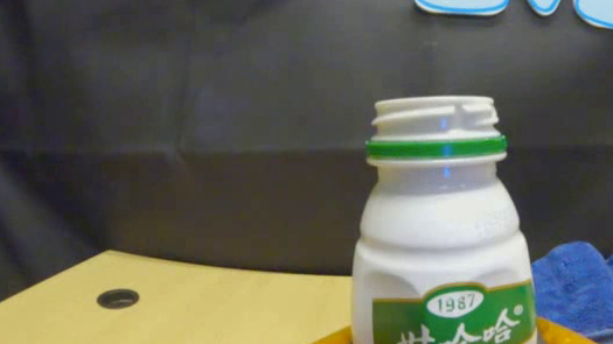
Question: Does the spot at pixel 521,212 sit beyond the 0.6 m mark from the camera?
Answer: nope

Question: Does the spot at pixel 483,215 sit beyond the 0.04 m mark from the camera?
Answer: yep

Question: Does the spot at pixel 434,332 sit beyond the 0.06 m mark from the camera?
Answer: yep

